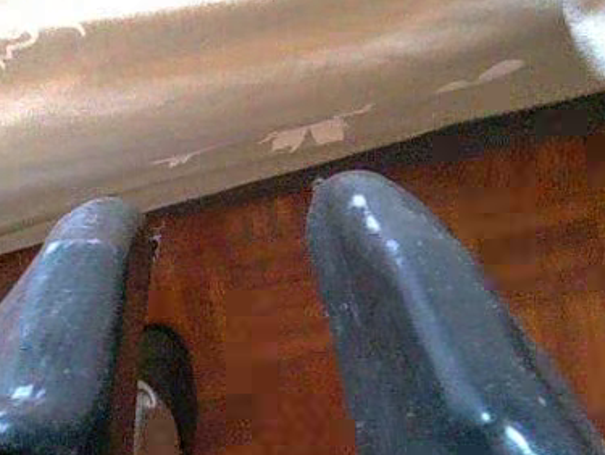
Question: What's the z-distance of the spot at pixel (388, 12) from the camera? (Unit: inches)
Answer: 9.9 inches

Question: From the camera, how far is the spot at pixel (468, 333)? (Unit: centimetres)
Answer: 6.2 centimetres

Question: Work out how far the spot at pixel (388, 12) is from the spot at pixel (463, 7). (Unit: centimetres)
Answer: 3.0 centimetres

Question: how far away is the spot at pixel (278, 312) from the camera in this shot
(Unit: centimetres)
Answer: 67.5 centimetres

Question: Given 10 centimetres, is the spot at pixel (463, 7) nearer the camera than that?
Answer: no

